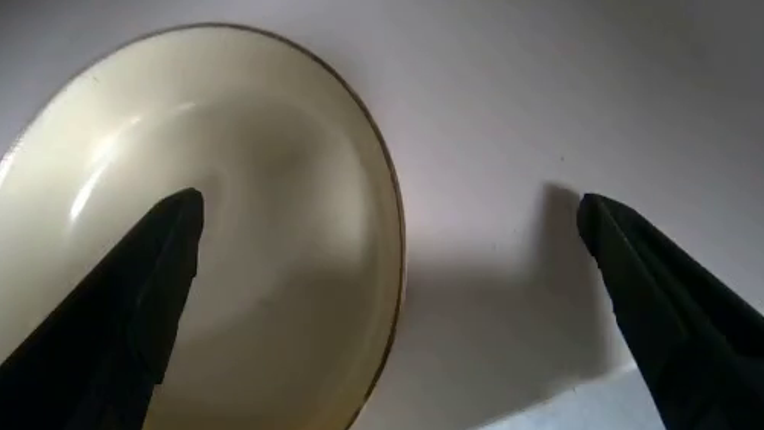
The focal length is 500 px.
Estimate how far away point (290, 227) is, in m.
0.168
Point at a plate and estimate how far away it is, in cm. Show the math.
Pixel: (209, 110)
Opposite edges: (14, 148), (387, 347)
Apparent span = √((387 − 14)² + (347 − 148)²) = 423 px
True span ≈ 14.4 cm
Depth = focal length × true span / apparent span = 500 × 14.4 / 423 = 17.0 cm
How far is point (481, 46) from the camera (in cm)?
16.4
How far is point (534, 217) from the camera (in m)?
0.149
